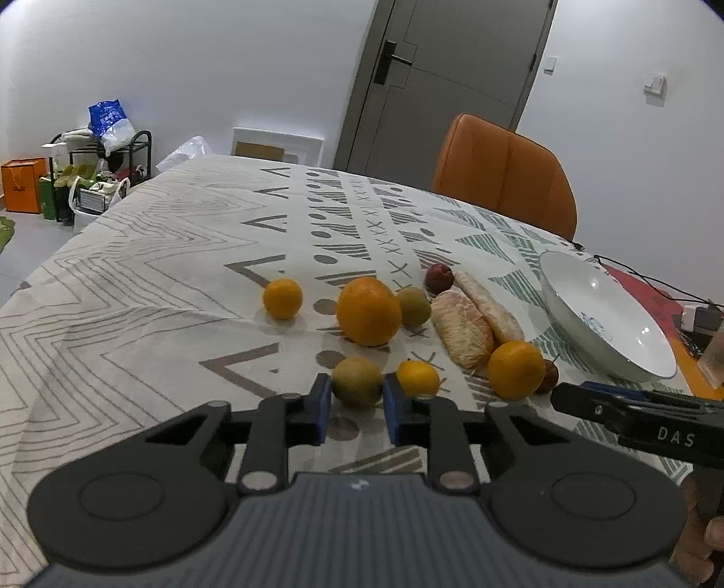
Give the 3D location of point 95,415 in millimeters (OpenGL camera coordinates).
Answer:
(-127, -54, -118)

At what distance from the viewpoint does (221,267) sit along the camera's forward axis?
0.754 feet

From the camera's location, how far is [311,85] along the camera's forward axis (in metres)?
1.37

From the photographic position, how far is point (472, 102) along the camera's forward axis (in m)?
1.46

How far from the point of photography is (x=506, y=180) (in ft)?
2.60

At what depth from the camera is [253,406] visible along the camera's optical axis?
15.6 centimetres

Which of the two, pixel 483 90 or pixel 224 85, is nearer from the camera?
pixel 224 85

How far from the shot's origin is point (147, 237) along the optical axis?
0.24 m

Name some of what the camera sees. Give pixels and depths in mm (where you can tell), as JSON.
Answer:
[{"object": "patterned tablecloth", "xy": [136, 281], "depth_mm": 196}, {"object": "small orange", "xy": [419, 378], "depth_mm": 178}, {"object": "red fruit", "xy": [439, 277], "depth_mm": 276}, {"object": "brownish-green fruit", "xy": [356, 381], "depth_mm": 149}, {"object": "black cable", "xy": [643, 281]}]

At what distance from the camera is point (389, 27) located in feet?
3.93

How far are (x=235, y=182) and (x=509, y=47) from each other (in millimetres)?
1748

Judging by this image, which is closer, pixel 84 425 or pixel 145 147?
pixel 84 425

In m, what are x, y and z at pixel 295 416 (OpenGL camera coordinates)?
(-0.019, -0.035, -0.098)

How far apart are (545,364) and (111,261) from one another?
1.044 ft

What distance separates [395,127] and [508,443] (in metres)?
1.73

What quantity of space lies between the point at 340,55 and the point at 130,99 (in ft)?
3.70

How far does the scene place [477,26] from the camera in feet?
3.90

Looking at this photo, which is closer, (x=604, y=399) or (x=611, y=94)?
(x=604, y=399)
